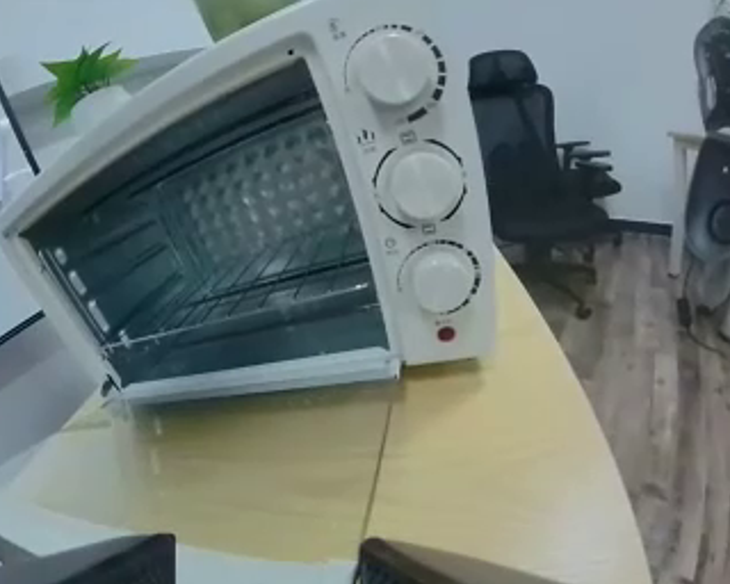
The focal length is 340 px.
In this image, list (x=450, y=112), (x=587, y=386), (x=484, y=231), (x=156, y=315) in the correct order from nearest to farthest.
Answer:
(x=450, y=112)
(x=484, y=231)
(x=156, y=315)
(x=587, y=386)

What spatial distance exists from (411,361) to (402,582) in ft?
0.691

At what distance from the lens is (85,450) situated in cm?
28.5

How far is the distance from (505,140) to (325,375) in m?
1.985

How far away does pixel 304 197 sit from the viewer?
1.539 feet

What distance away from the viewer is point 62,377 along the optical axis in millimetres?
887

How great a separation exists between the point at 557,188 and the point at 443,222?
2008 millimetres

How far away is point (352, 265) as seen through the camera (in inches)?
17.95

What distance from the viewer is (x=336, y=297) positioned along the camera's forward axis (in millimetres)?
275

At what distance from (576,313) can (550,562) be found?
5.973 feet

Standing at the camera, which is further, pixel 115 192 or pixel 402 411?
pixel 115 192

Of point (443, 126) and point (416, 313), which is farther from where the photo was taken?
point (416, 313)

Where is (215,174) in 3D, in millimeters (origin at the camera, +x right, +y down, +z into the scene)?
(-200, -172, 451)

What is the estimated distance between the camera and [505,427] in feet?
0.745

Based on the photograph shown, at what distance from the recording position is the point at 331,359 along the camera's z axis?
287 mm

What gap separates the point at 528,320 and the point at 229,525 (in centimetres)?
31.6

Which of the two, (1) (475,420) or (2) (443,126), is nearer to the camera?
(2) (443,126)

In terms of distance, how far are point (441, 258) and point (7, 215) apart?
1.243ft

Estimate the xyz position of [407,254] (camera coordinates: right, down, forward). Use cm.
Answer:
(2.7, -2.4, 23.1)

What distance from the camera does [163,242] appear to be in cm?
46.7

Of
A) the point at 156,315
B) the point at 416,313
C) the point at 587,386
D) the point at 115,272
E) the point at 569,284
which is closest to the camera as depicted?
the point at 416,313

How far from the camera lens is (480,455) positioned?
0.211 metres

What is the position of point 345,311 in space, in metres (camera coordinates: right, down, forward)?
(-0.015, 0.015, 0.280)
